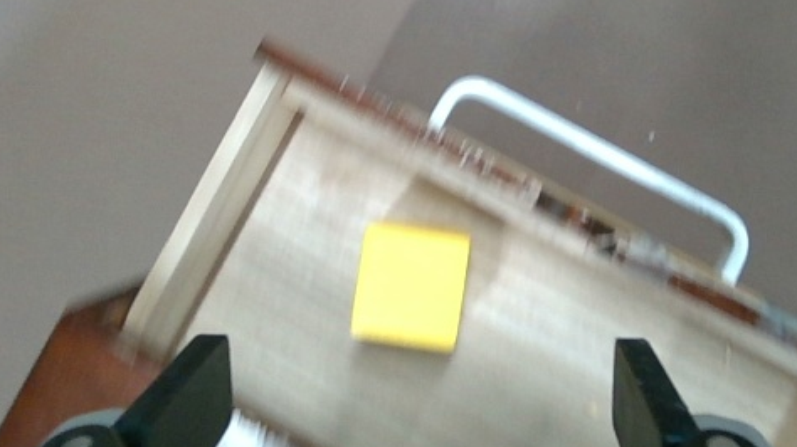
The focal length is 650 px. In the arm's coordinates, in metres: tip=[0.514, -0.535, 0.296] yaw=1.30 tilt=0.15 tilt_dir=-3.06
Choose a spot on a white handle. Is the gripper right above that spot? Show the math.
White handle: pixel (570, 136)
Going straight down, the gripper lands at: (457, 278)
Offset right in the image ≈ 0.072 m
Offset up in the image ≈ 0.070 m
Image right, in the arm's axes = (cos(yaw), sin(yaw)) = (cos(1.30), sin(1.30)) = (0.267, 0.964)
Image up, in the arm's axes = (-sin(yaw), cos(yaw)) = (-0.964, 0.267)
Move = offset right × image right + offset up × image up = 0.072 × (0.267, 0.964) + 0.070 × (-0.964, 0.267) = (-0.048, 0.088) m
Goal = tip + move = (0.514, -0.535) + (-0.048, 0.088) = (0.466, -0.447) m
Distance to move = √((-0.048)² + 0.088²) = 0.100 m
Lined up (within 0.02 m)? 0.100 ≥ 0.02, so no
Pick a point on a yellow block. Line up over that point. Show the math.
Yellow block: pixel (411, 283)
Going straight down, the gripper lands at: (457, 278)
Offset right in the image ≈ -0.020 m
Offset up in the image ≈ -0.001 m
Image right, in the arm's axes = (cos(yaw), sin(yaw)) = (cos(1.30), sin(1.30)) = (0.267, 0.964)
Image up, in the arm's axes = (-sin(yaw), cos(yaw)) = (-0.964, 0.267)
Move = offset right × image right + offset up × image up = -0.020 × (0.267, 0.964) + (-0.001) × (-0.964, 0.267) = (-0.004, -0.020) m
Goal = tip + move = (0.514, -0.535) + (-0.004, -0.020) = (0.510, -0.555) m
Distance to move = √((-0.004)² + (-0.020)²) = 0.02040 m
Lined up before moving (within 0.02 m)? 0.02040 ≥ 0.02, so no
